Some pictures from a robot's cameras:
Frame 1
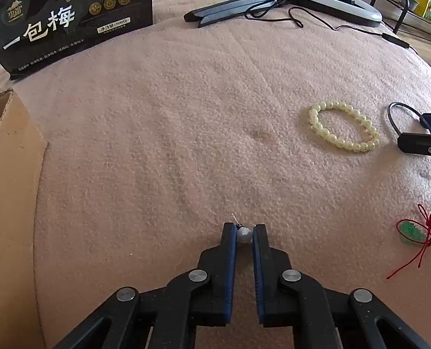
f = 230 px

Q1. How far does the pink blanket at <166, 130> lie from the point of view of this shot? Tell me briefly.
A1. Looks like 16.6 centimetres.

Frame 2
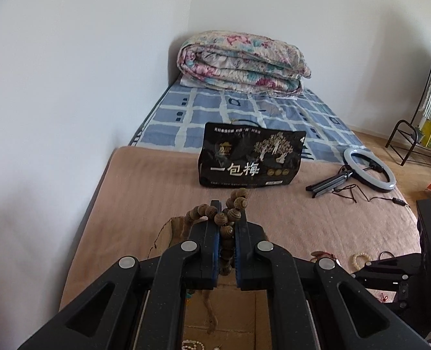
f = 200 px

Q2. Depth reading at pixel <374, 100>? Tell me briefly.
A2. Approximately 140.4 centimetres.

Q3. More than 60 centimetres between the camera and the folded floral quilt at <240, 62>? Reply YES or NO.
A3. YES.

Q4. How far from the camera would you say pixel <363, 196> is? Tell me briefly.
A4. It's roughly 48.3 centimetres from the lens.

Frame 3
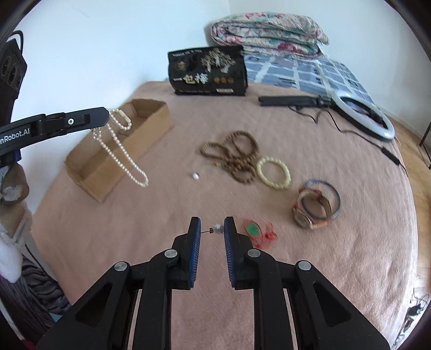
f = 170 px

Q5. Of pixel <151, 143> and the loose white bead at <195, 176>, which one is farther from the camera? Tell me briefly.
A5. That's pixel <151, 143>.

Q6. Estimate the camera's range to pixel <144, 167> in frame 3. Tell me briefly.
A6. Maybe 30.8 centimetres.

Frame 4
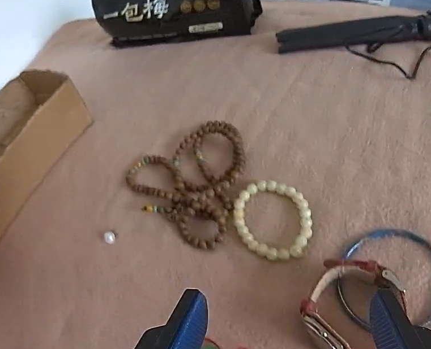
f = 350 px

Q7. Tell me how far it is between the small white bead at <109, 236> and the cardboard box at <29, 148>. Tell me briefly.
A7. About 14.4 centimetres, straight-line.

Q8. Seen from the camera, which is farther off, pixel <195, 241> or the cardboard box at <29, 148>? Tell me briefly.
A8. The more distant is the cardboard box at <29, 148>.

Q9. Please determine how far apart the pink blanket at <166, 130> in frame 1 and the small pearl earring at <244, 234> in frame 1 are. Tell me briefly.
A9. They're about 9.3 centimetres apart.

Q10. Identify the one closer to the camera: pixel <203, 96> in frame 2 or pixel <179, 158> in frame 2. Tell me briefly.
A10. It's pixel <179, 158> in frame 2.

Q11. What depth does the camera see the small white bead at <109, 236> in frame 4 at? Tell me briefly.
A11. Close to 26.1 centimetres.

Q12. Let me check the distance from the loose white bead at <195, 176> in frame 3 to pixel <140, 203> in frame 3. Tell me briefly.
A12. Looks like 10.4 centimetres.

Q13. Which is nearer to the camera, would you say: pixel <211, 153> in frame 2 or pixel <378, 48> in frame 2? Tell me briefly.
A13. Pixel <211, 153> in frame 2 is the nearer one.

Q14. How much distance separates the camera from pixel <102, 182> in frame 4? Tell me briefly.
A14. Pixel <102, 182> in frame 4 sits about 31.3 centimetres away.

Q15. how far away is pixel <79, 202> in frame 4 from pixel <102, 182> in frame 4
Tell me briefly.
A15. It comes to 2.9 centimetres.

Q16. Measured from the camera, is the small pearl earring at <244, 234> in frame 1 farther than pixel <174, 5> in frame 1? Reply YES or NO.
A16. NO.

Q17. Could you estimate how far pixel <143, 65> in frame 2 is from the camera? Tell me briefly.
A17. It's about 57.0 centimetres away.

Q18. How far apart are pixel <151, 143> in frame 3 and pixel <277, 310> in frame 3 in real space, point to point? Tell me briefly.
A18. roughly 35.8 centimetres

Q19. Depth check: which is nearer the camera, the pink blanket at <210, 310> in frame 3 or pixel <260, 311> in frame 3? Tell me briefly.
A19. Pixel <260, 311> in frame 3 is nearer.

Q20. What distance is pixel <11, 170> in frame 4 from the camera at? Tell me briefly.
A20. It's 30.8 centimetres away.

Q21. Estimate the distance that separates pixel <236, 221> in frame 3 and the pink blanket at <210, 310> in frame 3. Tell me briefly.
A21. Estimated: 12.4 centimetres.

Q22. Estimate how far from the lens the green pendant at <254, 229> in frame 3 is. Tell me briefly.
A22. The green pendant at <254, 229> in frame 3 sits about 20.7 centimetres away.

